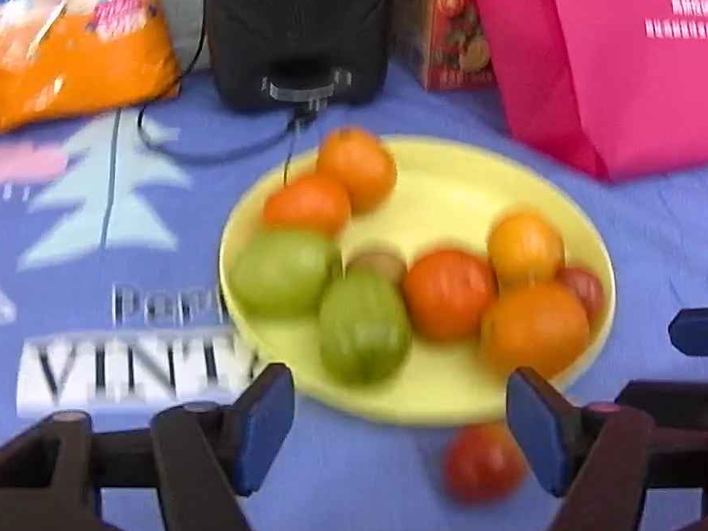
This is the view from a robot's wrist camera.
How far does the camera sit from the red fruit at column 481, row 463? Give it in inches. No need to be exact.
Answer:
7in
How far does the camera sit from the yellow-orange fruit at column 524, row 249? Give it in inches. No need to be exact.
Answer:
10in
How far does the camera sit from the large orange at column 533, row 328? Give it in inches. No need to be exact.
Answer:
9in
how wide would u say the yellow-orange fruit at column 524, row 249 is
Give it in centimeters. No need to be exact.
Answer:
3cm
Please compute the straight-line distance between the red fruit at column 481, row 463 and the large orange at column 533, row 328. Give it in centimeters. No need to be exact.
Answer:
6cm
